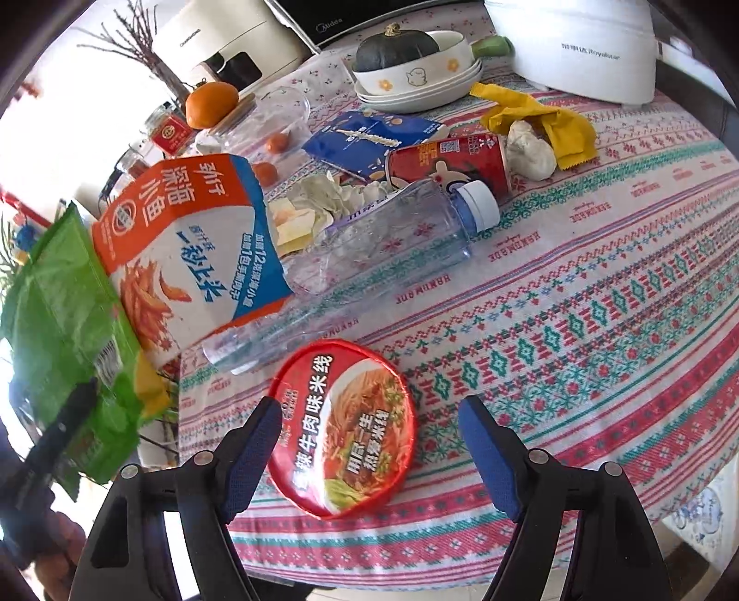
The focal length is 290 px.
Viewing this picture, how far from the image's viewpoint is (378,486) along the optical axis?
0.465 ft

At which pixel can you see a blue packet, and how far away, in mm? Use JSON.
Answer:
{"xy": [370, 134], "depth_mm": 248}

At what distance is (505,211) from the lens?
0.18 meters

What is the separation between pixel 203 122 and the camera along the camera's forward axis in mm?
255

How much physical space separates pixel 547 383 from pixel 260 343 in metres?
0.22

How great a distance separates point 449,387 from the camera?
0.16 m

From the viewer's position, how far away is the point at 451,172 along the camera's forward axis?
6.30 inches

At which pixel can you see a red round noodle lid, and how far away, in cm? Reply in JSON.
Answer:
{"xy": [343, 430], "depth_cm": 16.1}

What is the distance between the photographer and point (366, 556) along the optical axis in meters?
0.13

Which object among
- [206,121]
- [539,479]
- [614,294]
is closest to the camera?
[539,479]

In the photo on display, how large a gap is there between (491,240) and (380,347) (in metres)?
0.11

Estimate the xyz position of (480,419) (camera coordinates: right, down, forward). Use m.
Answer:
(0.038, 0.033, 0.091)

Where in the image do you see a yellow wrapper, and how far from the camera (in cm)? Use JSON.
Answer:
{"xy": [545, 120], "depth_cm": 14.4}

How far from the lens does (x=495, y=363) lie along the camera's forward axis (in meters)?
0.15

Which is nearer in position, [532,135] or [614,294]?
[614,294]

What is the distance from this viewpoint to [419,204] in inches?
6.02

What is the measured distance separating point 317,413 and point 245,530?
0.444ft

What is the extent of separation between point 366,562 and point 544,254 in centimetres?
22.6

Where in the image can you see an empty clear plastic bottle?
[360,259]

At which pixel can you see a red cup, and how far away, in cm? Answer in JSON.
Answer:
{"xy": [453, 162], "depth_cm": 15.8}

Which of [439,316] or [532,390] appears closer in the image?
[532,390]

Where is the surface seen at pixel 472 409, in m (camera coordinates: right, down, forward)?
(0.037, 0.031, 0.096)
